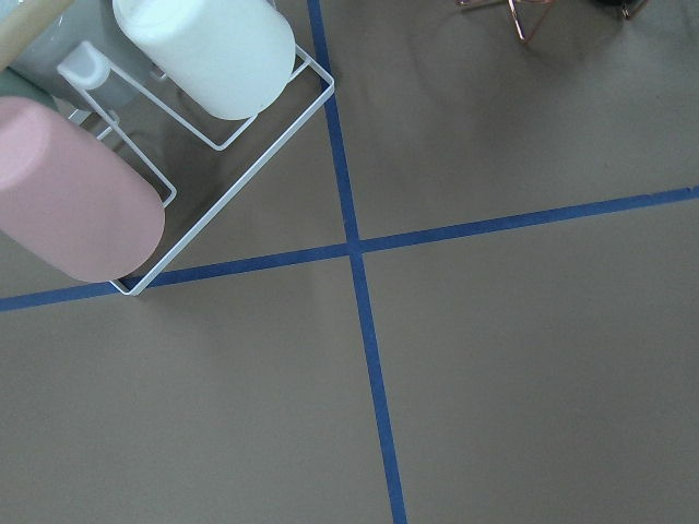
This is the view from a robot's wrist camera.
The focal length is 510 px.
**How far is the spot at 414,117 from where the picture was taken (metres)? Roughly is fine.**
About 0.40 m.

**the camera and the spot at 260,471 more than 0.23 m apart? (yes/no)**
Yes.

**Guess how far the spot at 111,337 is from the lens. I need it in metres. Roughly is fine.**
About 0.38 m.

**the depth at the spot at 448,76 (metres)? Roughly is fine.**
About 0.40 m.

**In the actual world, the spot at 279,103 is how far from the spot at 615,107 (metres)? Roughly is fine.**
About 0.27 m.

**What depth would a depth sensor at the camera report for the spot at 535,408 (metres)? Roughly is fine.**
About 0.38 m.

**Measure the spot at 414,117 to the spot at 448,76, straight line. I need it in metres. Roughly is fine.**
About 0.04 m.

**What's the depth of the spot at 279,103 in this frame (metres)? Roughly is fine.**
About 0.40 m.

